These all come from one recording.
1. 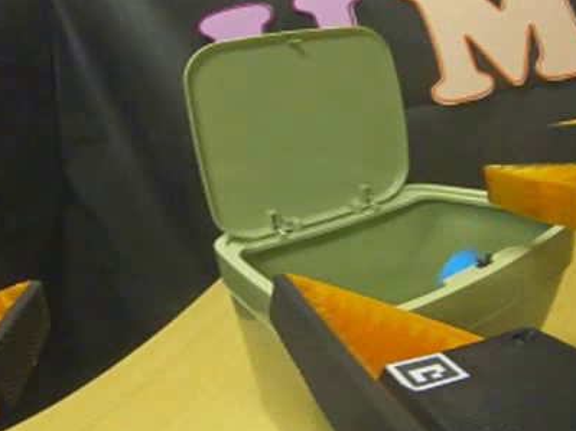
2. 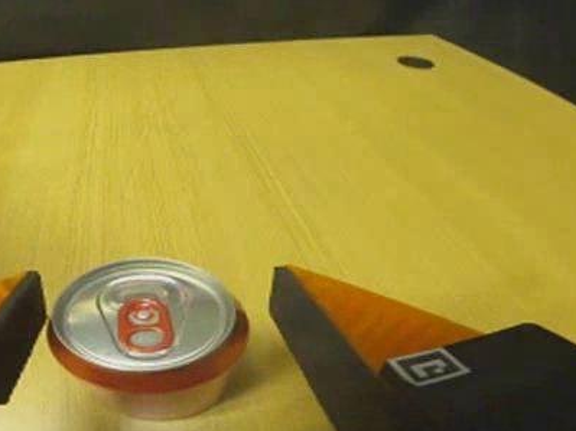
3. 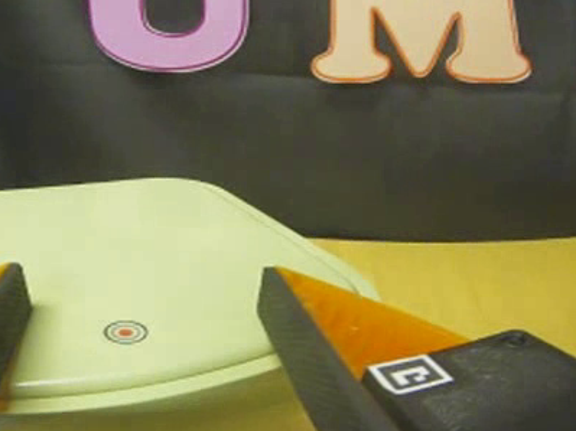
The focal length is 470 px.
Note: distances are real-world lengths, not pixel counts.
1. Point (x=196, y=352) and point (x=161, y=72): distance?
25.2 inches or so.
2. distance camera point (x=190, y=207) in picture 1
I'd estimate 36.8 inches.
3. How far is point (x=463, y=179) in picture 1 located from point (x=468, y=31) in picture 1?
Roughly 12.0 inches.
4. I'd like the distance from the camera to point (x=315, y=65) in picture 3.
It's about 25.8 inches away.
